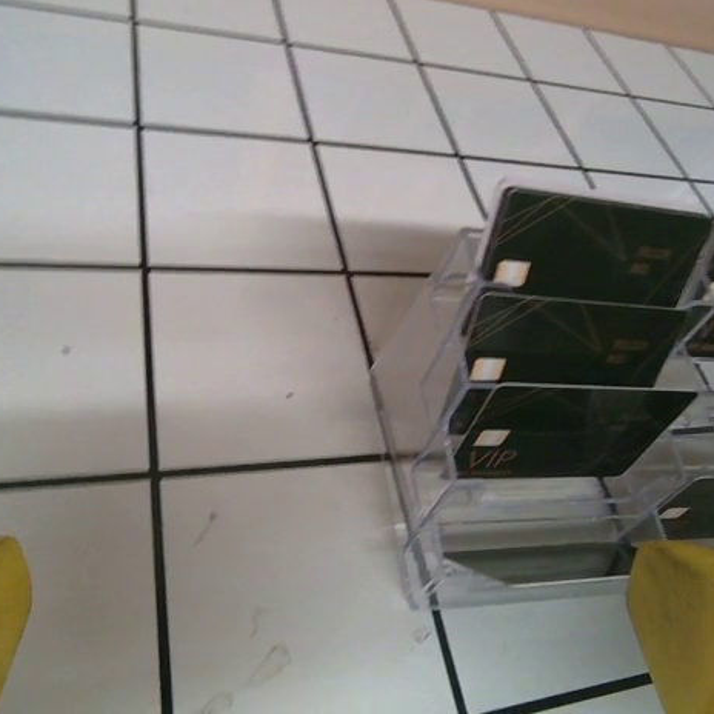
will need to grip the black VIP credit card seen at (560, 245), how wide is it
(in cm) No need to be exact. Approx. 4 centimetres
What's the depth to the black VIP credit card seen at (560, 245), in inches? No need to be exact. Approx. 8 inches
